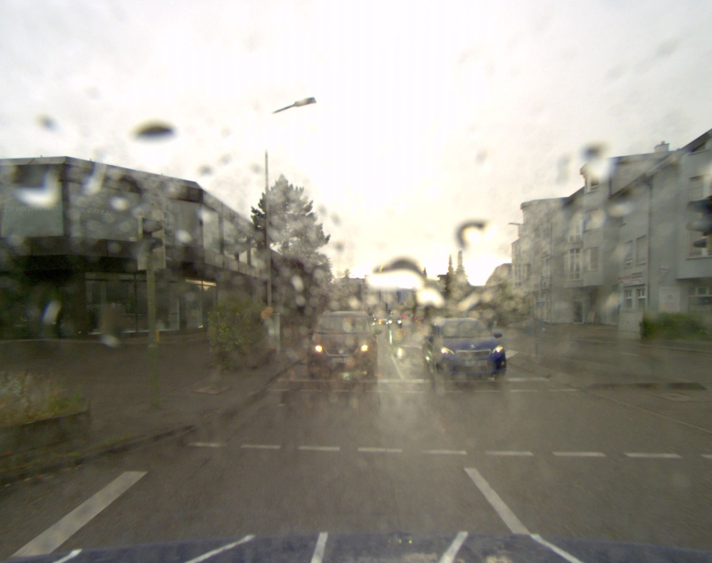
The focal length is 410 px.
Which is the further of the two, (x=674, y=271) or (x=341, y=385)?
(x=674, y=271)

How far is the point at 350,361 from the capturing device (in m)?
10.1

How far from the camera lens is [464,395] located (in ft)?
27.5

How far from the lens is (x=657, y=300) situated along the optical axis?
25820mm

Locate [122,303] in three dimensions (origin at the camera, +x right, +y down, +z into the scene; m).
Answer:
(-20.49, 2.00, 34.40)

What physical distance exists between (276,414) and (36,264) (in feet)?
45.9

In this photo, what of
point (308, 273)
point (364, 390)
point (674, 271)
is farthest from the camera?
point (308, 273)

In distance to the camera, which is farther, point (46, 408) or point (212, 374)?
point (212, 374)

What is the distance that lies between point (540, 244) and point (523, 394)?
37.6 meters

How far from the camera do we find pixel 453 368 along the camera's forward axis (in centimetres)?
941

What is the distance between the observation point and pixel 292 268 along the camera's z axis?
35283 millimetres

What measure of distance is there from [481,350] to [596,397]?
2.43m

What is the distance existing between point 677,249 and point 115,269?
29941 millimetres

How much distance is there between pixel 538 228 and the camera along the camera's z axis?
42.9 metres

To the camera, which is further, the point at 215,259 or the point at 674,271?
the point at 674,271

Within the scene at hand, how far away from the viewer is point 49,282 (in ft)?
52.8

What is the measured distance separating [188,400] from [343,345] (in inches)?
164

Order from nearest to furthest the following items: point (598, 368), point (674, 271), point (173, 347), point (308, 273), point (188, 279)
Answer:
point (598, 368) → point (173, 347) → point (188, 279) → point (674, 271) → point (308, 273)

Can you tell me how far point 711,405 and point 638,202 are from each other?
25506 mm

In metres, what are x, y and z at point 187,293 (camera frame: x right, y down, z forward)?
(-8.37, 0.64, 19.69)

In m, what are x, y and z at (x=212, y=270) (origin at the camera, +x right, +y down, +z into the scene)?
(-7.19, -0.49, 19.98)

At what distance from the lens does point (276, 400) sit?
8.11 meters

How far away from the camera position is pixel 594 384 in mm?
8651
